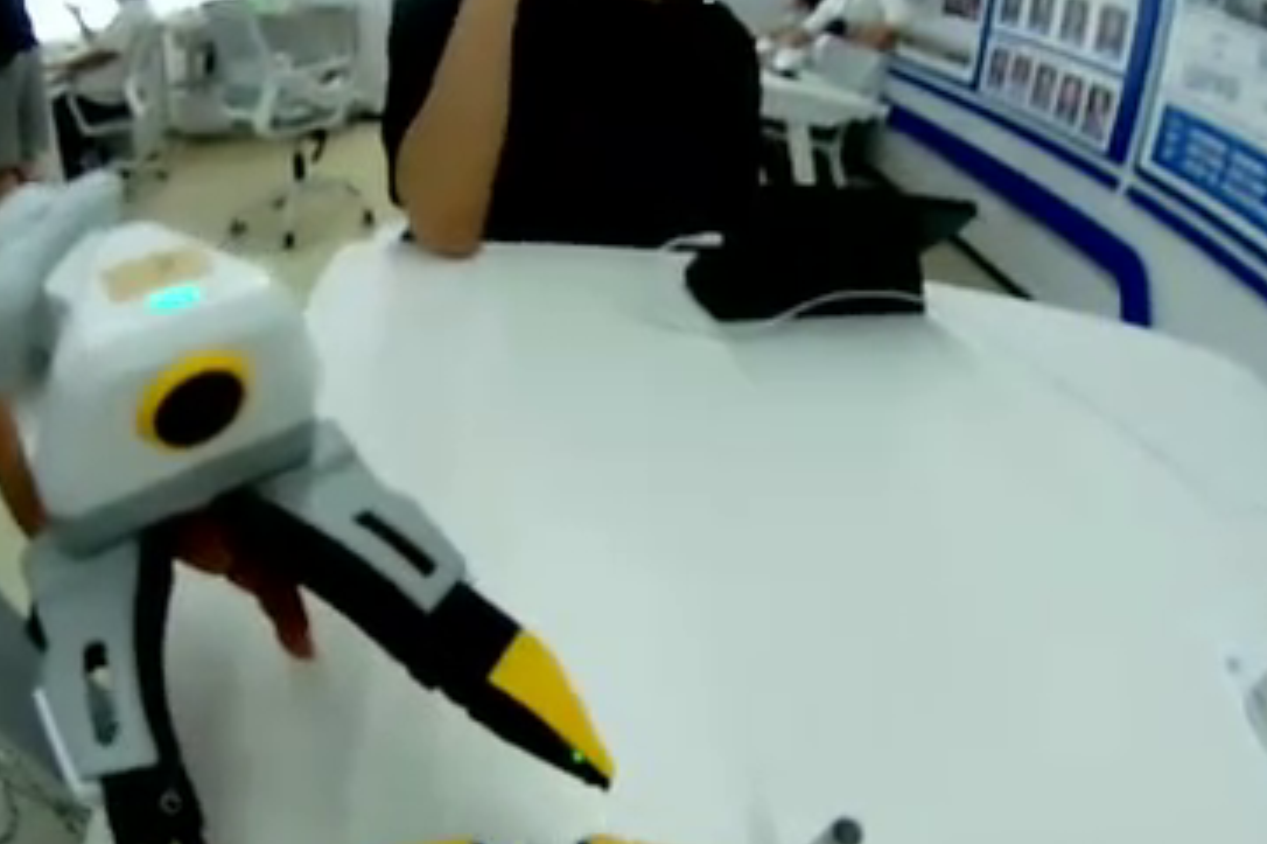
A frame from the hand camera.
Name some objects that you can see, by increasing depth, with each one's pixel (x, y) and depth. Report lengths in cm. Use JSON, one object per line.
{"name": "white office chair", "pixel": [260, 89], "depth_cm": 215.2}
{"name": "white office chair", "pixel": [141, 131], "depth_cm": 318.2}

